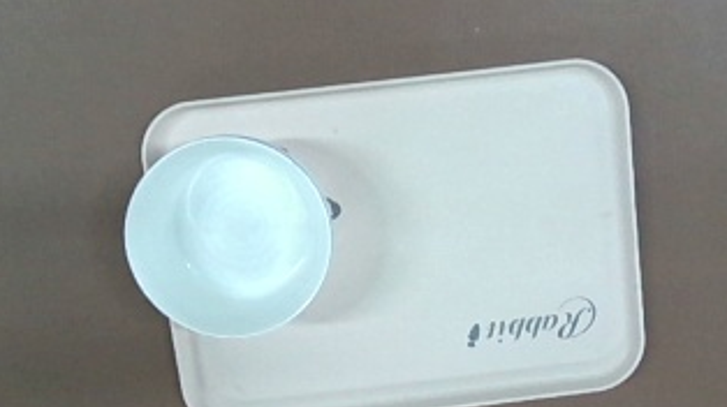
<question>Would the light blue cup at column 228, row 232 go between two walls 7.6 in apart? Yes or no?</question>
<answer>Yes.</answer>
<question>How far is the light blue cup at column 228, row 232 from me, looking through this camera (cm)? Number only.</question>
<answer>55.9</answer>
